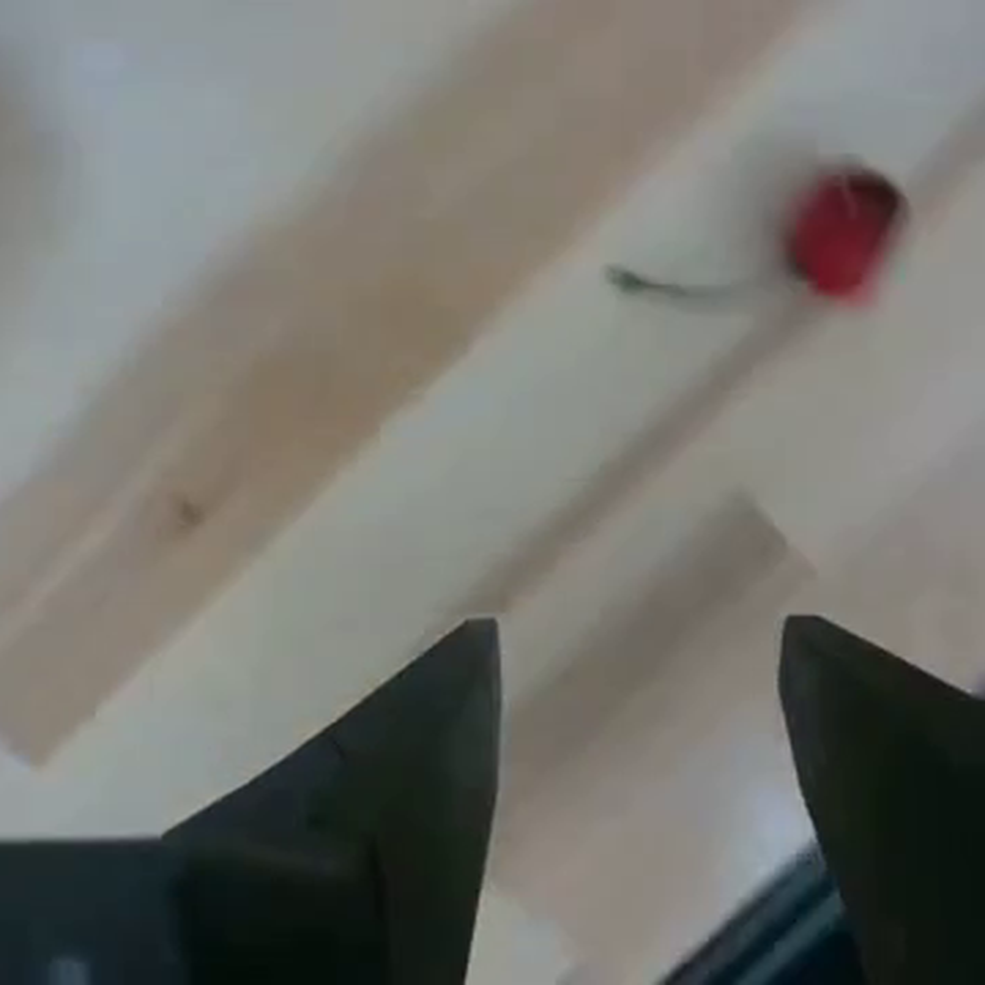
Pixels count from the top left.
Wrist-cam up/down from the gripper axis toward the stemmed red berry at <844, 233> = up
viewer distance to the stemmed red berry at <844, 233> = 157 mm
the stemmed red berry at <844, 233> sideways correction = 40 mm right
